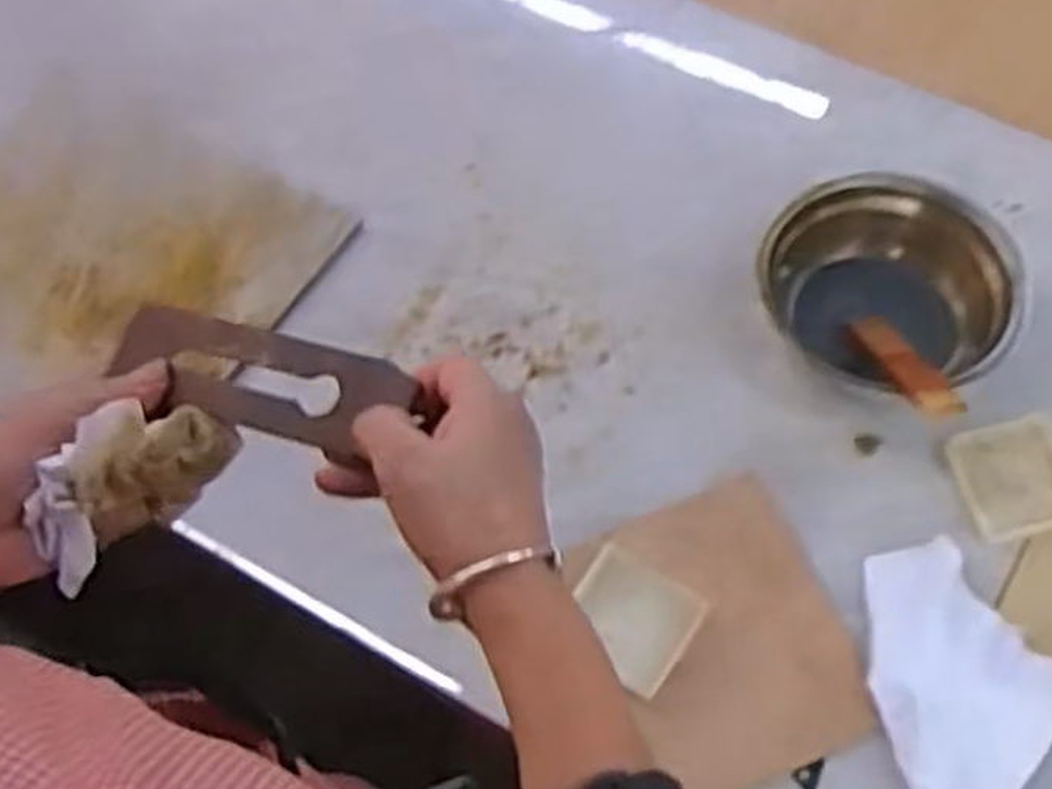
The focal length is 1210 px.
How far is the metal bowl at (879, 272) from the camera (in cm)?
81.6
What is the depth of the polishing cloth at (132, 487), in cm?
52.0
